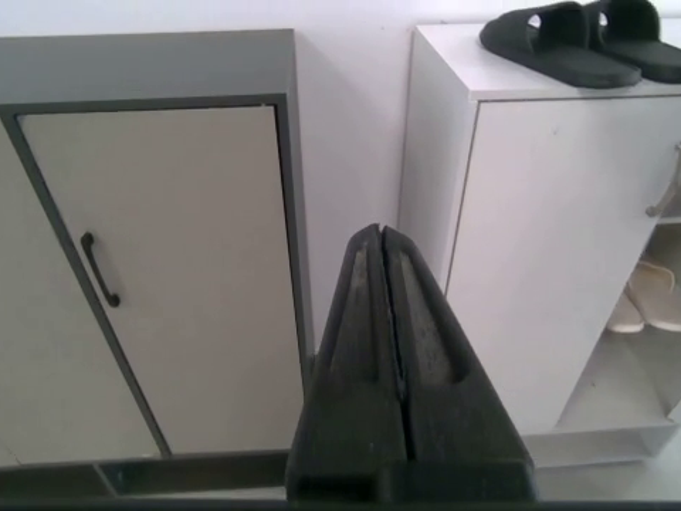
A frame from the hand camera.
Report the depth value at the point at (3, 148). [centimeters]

Roughly 43.5 cm from the viewpoint.

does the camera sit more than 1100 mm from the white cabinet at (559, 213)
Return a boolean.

False

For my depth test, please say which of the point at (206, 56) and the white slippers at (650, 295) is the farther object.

I'd go with the white slippers at (650, 295).

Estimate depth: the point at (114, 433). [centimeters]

I'd estimate 72.7 cm.

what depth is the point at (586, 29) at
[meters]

Approximately 0.487 m.

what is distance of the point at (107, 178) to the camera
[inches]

18.1 in.

